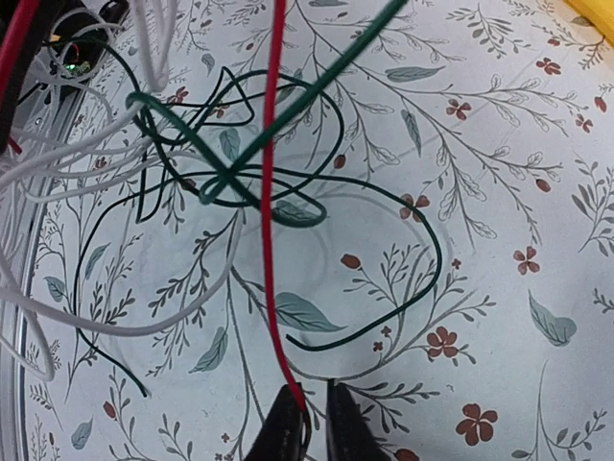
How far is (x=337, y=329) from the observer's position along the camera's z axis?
0.410 feet

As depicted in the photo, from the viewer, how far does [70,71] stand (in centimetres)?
28.1

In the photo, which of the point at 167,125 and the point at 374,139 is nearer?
the point at 374,139

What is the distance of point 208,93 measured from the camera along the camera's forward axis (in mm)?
200

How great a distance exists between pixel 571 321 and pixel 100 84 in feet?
1.309

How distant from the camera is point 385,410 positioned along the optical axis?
0.356ft

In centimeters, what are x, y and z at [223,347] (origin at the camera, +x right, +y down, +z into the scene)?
(-3.7, 5.2, 13.3)

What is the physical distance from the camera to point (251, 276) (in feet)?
0.469

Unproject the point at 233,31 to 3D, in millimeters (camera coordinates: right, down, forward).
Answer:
(-60, -159, 227)

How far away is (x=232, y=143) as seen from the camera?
0.176 metres

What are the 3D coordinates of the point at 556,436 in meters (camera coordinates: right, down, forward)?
(0.098, 0.082, 0.084)

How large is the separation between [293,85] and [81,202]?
0.557ft

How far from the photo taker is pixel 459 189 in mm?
134

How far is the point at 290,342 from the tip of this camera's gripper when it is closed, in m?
0.036

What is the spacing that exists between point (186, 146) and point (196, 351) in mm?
119

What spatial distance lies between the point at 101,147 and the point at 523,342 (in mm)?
290

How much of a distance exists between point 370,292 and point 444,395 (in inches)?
2.00

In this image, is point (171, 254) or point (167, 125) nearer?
point (171, 254)

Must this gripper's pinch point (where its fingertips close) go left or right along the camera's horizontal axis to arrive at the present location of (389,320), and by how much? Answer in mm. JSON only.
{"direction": "right", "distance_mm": 30}

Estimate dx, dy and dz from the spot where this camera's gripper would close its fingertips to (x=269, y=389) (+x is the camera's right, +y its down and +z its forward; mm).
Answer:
(-17, 13, 29)

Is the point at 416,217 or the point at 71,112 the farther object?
the point at 71,112

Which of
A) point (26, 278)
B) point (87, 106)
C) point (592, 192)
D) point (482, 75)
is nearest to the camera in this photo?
point (592, 192)

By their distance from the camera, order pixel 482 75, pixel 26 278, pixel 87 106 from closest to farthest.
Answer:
pixel 482 75, pixel 26 278, pixel 87 106

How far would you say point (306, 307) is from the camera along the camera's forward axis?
132 millimetres

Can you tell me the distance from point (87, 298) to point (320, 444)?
0.154 metres

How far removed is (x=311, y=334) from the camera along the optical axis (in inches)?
5.00

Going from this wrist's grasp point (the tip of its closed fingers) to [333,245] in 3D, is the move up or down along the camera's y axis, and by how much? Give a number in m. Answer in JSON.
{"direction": "up", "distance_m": 0.045}
